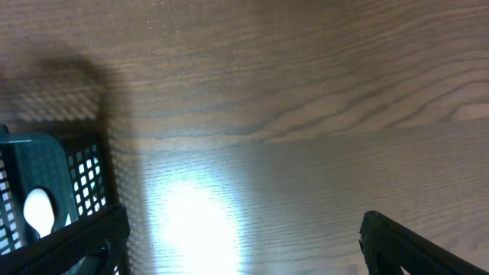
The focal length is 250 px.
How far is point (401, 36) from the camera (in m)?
0.27
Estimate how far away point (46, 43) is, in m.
0.27
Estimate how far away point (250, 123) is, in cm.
28.7
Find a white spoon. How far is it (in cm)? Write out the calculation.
Location: (38, 207)
Edge pixels: (24, 213), (53, 213)
Size in the image = 53 - 24 = 29 px
Real size ~ 3.3 cm
Depth = focal length * real size / size in the image = 250 * 3.3 / 29 = 28.4 cm
